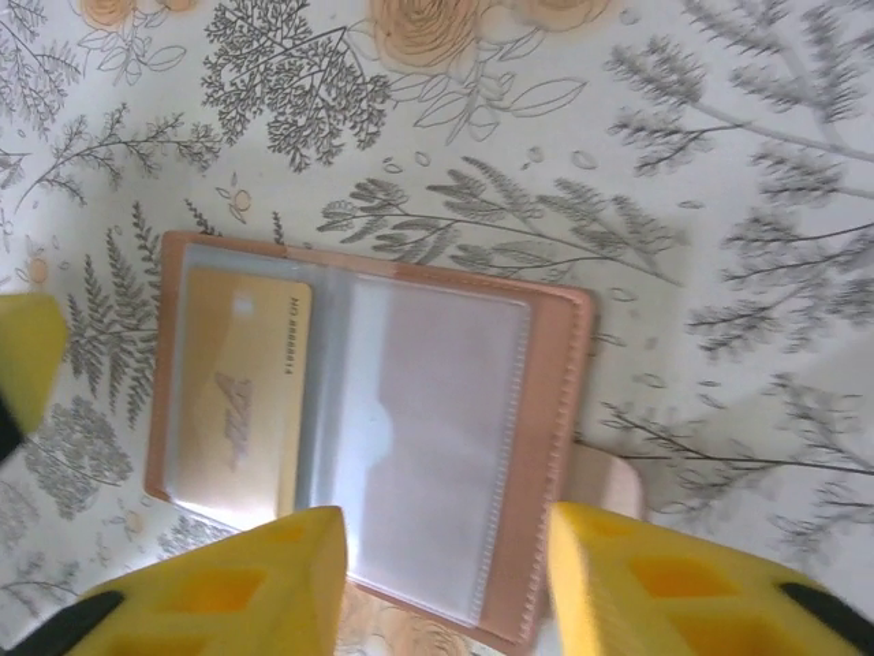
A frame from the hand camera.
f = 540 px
Would the tan credit card at x=247, y=321 have to shift right in the image to move horizontally toward the wallet?
[1] yes
[2] no
Answer: 1
From the viewpoint of someone looking back toward the camera, is the tan credit card at x=247, y=321 right of the wallet?
[1] no
[2] yes
Answer: 2
